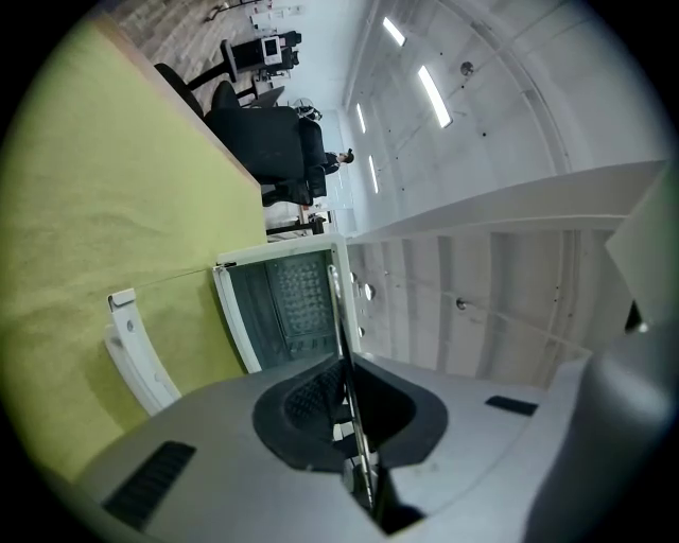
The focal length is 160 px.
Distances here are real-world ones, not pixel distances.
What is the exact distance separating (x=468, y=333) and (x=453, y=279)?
1.164 meters

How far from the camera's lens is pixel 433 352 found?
12.511ft

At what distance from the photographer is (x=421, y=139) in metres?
2.778

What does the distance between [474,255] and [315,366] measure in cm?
332.5

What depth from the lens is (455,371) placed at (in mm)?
3003

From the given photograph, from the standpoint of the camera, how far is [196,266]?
0.228 m

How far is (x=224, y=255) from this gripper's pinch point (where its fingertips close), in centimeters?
28.9

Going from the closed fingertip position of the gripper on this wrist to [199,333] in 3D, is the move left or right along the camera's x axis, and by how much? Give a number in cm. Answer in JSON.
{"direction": "left", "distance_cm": 24.2}

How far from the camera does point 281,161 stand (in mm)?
806

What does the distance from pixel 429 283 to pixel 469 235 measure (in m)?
1.646

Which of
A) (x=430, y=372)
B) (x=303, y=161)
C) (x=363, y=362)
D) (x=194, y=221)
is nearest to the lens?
(x=430, y=372)

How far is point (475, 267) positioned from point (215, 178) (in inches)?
134.51

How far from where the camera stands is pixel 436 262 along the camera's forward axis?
3.414 meters

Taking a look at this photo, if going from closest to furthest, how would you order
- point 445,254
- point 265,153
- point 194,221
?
point 194,221 < point 265,153 < point 445,254

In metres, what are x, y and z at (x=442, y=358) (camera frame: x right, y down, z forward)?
(2.605, 2.201, 3.452)

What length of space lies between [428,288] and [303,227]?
375.1 centimetres

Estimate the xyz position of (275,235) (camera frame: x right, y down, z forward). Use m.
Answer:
(-0.474, -0.270, 1.090)

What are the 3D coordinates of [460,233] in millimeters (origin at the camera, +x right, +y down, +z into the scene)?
(2277, -759, 2614)

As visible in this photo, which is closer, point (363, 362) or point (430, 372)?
point (430, 372)

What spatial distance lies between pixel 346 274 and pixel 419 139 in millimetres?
4355

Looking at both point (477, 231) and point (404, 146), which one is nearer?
point (477, 231)

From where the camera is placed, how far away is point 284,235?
110.3 cm

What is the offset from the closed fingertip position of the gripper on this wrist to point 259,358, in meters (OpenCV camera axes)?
(-0.209, 0.157, 0.233)

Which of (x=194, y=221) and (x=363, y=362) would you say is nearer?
(x=363, y=362)

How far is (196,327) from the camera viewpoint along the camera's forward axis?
8.02 inches

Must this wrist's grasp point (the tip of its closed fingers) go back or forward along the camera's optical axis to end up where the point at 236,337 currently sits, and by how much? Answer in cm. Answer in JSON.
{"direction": "forward", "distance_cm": 16.3}

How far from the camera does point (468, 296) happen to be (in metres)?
2.629
